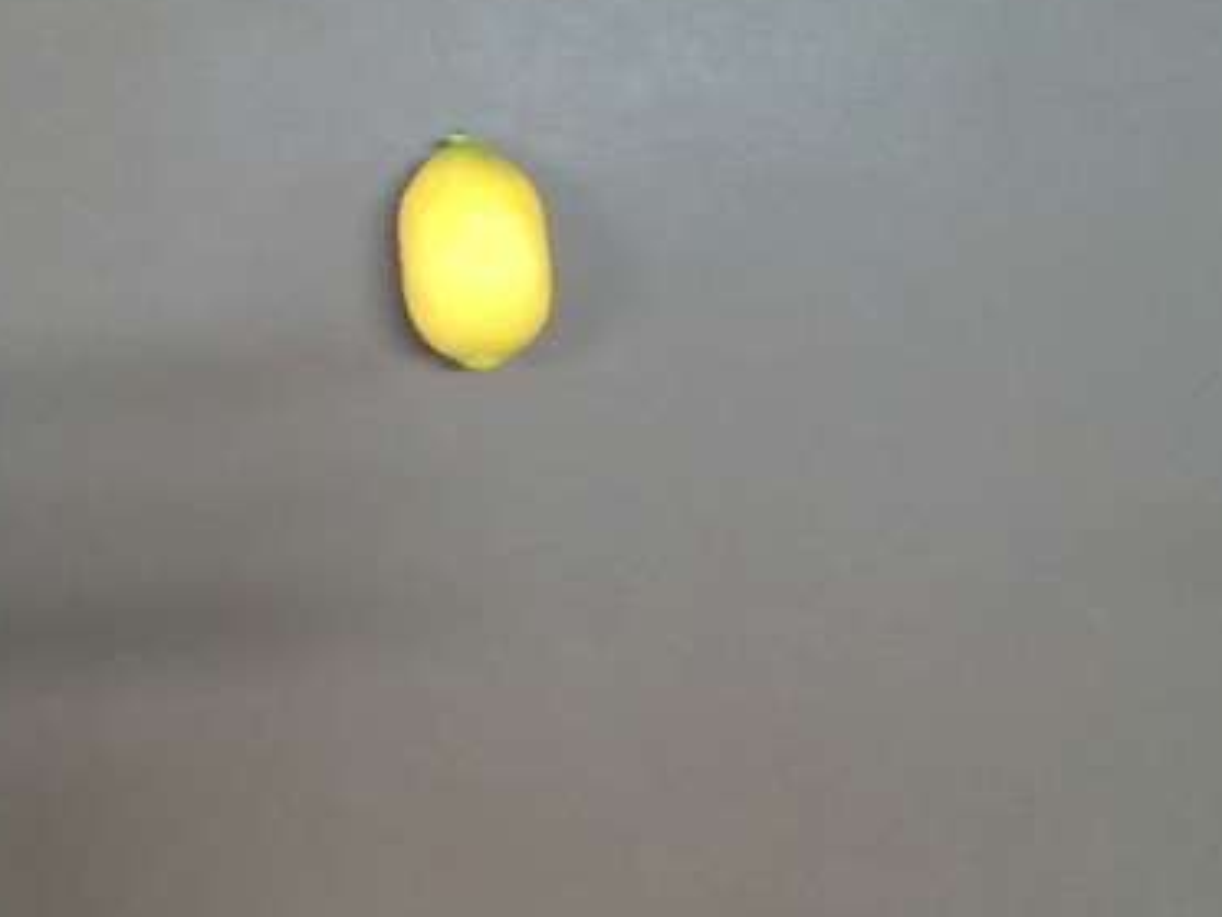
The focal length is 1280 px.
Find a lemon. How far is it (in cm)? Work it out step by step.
Location: (477, 271)
Opposite edges: (464, 135), (485, 368)
Span in the image = √((485 − 464)² + (368 − 135)²) = 234 px
Physical span ≈ 9.1 cm
Distance from the camera = focal length × physical span ÷ span in the image = 1280 × 9.1 ÷ 234 = 49.8 cm
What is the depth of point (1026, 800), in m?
0.621
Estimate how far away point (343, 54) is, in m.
0.513
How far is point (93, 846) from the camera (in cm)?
61.2
